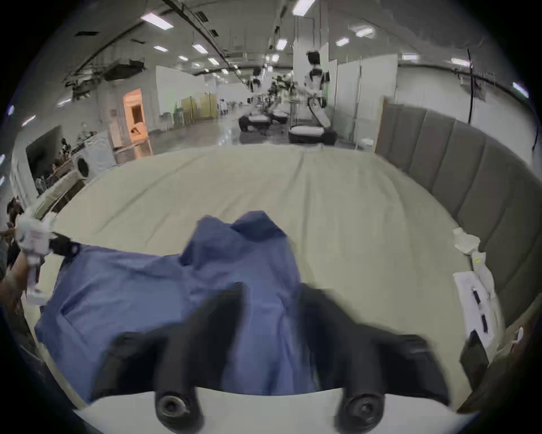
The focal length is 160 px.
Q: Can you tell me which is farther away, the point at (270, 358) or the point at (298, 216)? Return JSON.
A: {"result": "point at (298, 216)"}
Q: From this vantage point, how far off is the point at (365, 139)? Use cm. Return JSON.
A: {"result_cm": 126.0}
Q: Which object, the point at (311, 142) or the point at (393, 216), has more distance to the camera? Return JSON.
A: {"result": "point at (311, 142)"}
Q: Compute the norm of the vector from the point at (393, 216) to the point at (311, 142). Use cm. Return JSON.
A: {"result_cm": 199.8}
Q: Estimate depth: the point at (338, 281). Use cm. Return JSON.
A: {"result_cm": 21.9}
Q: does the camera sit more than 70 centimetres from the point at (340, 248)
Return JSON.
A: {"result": false}
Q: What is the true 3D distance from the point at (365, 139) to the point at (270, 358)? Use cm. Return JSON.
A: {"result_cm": 170.8}
